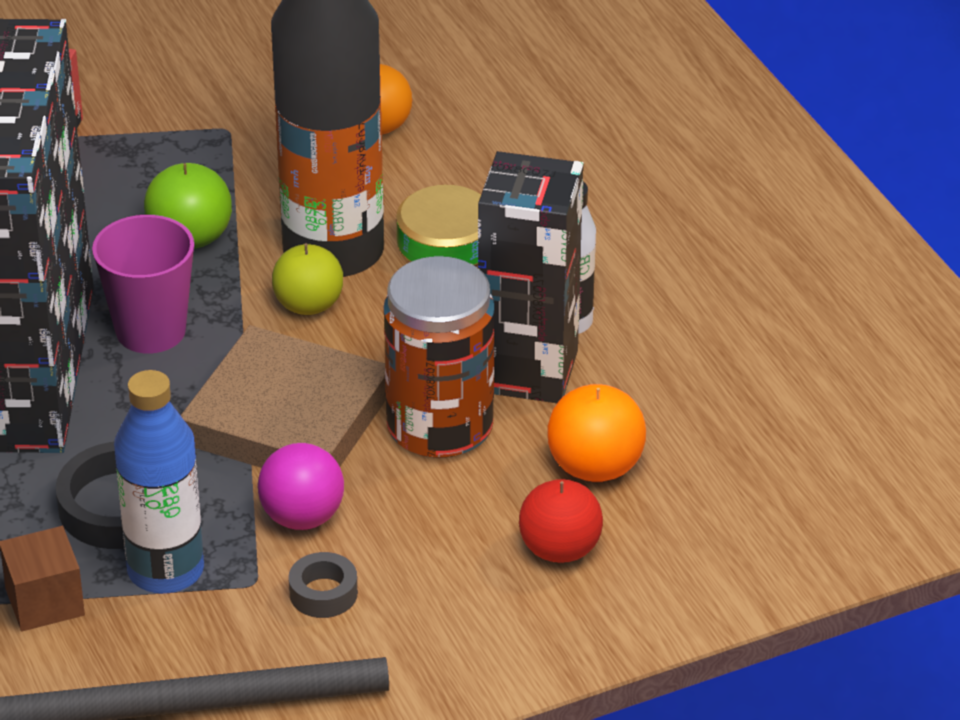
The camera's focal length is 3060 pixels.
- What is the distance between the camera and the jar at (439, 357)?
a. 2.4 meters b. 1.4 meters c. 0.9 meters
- a. 2.4 meters
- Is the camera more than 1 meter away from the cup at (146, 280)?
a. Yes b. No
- a. Yes
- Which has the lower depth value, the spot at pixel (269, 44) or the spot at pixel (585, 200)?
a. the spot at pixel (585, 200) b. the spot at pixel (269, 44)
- a. the spot at pixel (585, 200)
